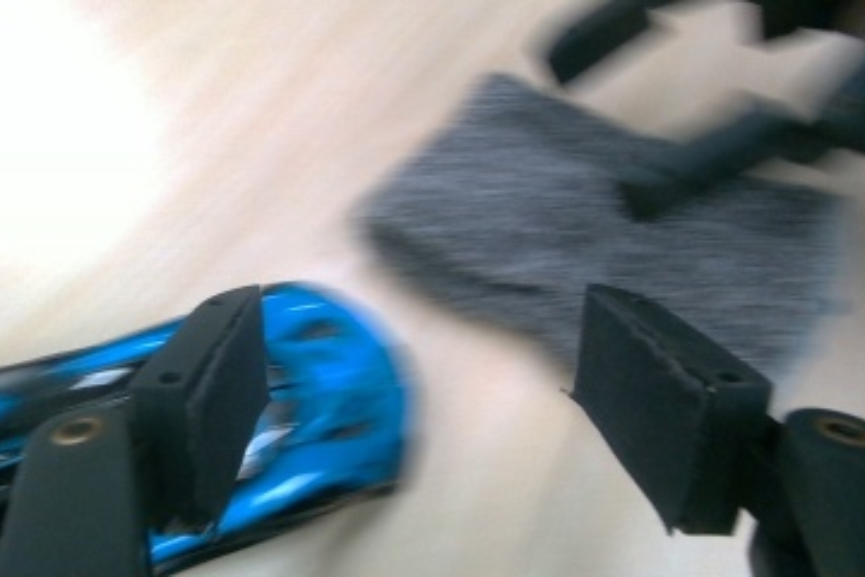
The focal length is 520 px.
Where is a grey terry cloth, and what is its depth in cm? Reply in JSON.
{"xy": [498, 224], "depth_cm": 19.8}
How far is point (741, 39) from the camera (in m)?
0.275
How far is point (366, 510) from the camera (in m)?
0.152
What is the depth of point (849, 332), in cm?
18.9
